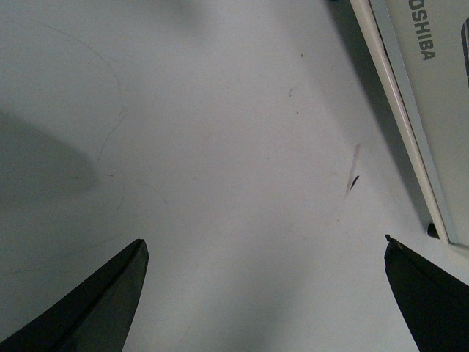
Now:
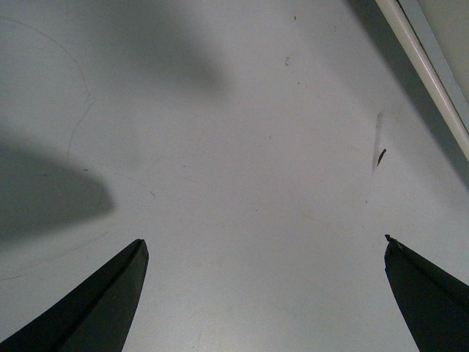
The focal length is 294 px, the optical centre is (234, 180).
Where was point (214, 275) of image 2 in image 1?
[207, 277]
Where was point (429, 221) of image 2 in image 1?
[384, 240]
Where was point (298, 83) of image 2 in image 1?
[297, 112]
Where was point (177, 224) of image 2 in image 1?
[182, 229]
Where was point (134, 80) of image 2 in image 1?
[163, 98]
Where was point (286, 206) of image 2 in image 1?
[273, 219]
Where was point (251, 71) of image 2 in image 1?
[261, 99]
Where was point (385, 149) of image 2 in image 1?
[358, 175]
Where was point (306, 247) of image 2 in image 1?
[285, 256]
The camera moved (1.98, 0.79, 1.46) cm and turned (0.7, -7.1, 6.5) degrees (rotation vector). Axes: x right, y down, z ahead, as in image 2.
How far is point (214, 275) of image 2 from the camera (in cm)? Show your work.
Same point in image 1: (207, 277)
Lens distortion: small
Without the rotation = (207, 277) rotated by (-0.7, 7.1, -6.5) degrees = (255, 281)
Parallax in x = 255 − 214 = 41 px
Pixels from centre = 255 − 234 = 21 px
Depth = (focal length × move right − pixels from centre × move ahead) / parallax = (294 × 1.98 − 21 × 1.46) / 41 = (582.12 − 30.66) / 41 = 551.46 / 41 = 13.5 cm
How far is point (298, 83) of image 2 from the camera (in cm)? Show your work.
Same point in image 1: (297, 112)
Lens distortion: small
Without the rotation = (297, 112) rotated by (-0.7, 7.1, -6.5) degrees = (328, 105)
Parallax in x = 328 − 298 = 30 px
Pixels from centre = 328 − 234 = 94 px
Depth = (focal length × move right − pixels from centre × move ahead) / parallax = (294 × 1.98 − 94 × 1.46) / 30 = (582.12 − 137.24) / 30 = 444.88 / 30 = 14.8 cm
